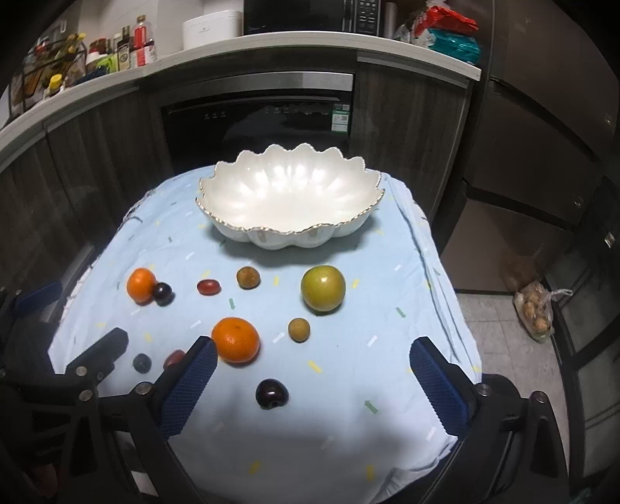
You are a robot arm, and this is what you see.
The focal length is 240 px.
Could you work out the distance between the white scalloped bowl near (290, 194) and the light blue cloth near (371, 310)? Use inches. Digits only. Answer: 10.3
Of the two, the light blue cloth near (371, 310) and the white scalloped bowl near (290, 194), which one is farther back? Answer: white scalloped bowl
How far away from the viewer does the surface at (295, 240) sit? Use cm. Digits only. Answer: 27.4
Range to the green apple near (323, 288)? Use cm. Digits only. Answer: 23.4
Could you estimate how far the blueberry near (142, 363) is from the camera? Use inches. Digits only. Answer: 7.4
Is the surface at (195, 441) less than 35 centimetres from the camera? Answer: Yes.
